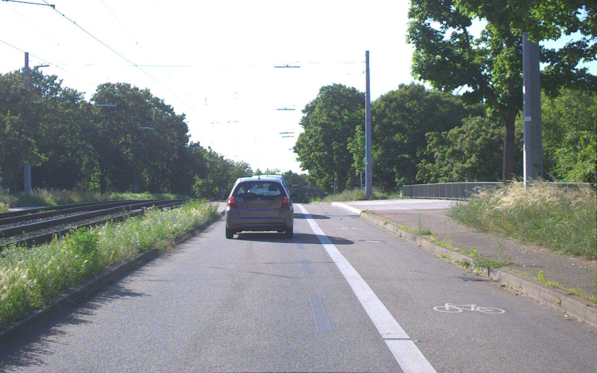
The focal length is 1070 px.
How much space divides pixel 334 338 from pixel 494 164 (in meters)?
60.2

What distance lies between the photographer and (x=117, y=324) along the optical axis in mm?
10939

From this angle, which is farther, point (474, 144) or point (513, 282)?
point (474, 144)

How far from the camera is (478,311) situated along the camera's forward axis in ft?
39.9

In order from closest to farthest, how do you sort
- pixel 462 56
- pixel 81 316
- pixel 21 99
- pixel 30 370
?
pixel 30 370
pixel 81 316
pixel 462 56
pixel 21 99

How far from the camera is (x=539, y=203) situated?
79.7ft

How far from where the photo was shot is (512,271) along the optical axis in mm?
15993

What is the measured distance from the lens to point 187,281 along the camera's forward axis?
15245 millimetres

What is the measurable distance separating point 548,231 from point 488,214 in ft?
25.2

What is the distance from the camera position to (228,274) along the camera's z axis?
16336 mm

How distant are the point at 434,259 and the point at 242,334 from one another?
10790mm

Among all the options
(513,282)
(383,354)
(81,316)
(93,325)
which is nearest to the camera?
(383,354)

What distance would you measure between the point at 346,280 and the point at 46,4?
49.5 ft

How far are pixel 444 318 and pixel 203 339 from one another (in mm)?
2940

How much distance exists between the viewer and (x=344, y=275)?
16.3 m

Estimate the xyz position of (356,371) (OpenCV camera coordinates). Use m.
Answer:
(0.47, 1.46, 8.30)

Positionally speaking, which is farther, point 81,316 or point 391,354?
point 81,316

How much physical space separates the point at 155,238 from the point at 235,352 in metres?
10.9

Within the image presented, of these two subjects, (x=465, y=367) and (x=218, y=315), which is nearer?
(x=465, y=367)

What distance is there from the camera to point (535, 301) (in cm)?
1347

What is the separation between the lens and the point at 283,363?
860cm

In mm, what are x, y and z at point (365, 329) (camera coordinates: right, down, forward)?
(683, 1439, 10529)

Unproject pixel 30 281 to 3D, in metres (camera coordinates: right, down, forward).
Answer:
(-2.71, 1.00, 10.85)
